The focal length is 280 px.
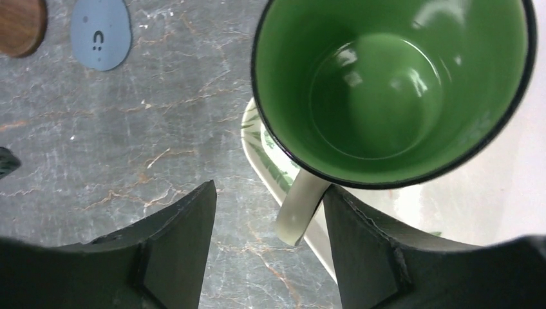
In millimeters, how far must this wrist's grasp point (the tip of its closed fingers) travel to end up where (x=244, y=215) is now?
110

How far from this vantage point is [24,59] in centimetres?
32.9

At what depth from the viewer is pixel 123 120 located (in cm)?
28.8

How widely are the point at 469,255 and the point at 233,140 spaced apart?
22.0 centimetres

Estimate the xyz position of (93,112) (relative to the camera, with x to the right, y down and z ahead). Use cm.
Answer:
(-19.4, -4.7, 30.0)

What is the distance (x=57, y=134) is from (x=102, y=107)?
0.074m

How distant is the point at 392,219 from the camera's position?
0.298ft

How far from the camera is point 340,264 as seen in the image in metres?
0.115

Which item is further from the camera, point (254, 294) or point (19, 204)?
point (19, 204)

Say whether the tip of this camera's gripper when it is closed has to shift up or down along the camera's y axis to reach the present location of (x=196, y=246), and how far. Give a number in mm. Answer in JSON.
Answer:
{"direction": "down", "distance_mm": 19}

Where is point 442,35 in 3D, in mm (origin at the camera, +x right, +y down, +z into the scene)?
(82, -58, 133)

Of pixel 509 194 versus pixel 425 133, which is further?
pixel 509 194

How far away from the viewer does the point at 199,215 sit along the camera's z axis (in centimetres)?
11.5

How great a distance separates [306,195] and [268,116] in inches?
1.71

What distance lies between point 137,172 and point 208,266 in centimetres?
11.9

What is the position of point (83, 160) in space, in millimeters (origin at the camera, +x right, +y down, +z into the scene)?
(-210, 6, 307)

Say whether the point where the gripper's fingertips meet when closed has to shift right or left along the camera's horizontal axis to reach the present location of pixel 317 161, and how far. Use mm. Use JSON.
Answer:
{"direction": "right", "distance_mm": 21}

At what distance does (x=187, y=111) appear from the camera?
264 millimetres

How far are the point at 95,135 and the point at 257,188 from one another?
0.193m

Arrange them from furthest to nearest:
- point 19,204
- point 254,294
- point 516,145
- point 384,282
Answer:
point 19,204 → point 254,294 → point 516,145 → point 384,282

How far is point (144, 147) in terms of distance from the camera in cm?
28.1

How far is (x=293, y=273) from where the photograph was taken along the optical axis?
23.9cm

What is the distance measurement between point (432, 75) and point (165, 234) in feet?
0.487

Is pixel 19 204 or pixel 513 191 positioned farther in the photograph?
pixel 19 204

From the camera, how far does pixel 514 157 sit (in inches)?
7.16

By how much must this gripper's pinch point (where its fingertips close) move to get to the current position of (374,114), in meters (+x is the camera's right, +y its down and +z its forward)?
(0.060, -0.040, 0.009)

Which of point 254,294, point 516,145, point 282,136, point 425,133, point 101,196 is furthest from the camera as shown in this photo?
point 101,196
